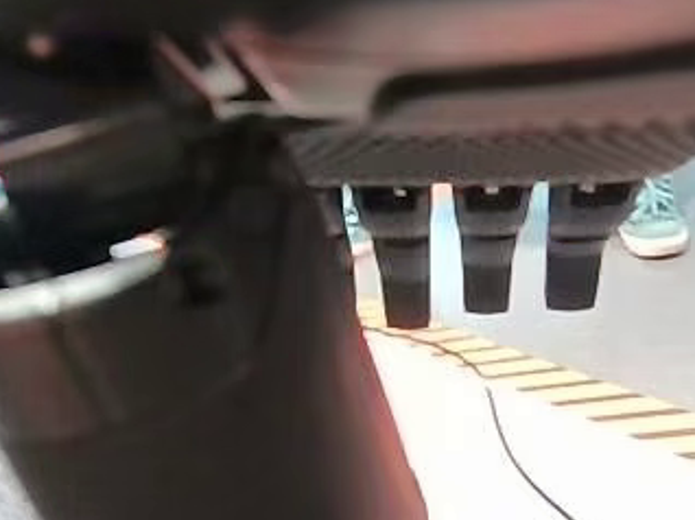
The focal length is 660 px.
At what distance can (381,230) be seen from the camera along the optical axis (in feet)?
0.468

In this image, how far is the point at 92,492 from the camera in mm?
48

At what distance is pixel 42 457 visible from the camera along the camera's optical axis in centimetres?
4.7

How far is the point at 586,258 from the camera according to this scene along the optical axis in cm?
15.1

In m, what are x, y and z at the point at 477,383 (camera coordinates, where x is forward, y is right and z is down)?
(0.814, 0.167, 0.156)

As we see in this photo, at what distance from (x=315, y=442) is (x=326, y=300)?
1.2 cm

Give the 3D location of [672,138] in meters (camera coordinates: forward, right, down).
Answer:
(0.061, 0.030, -0.011)

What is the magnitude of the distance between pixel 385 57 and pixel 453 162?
0.022 meters

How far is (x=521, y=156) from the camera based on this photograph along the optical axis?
68mm

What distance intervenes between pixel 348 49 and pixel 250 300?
0.019m

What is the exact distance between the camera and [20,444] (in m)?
0.047

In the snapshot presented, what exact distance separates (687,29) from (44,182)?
0.047m

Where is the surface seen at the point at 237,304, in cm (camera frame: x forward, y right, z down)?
(4.9, -0.8, 0.3)

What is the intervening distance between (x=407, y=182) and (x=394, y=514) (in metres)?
0.037

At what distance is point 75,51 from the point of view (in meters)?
0.051

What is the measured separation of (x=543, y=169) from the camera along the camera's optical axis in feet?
0.235

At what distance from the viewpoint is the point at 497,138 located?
64 millimetres
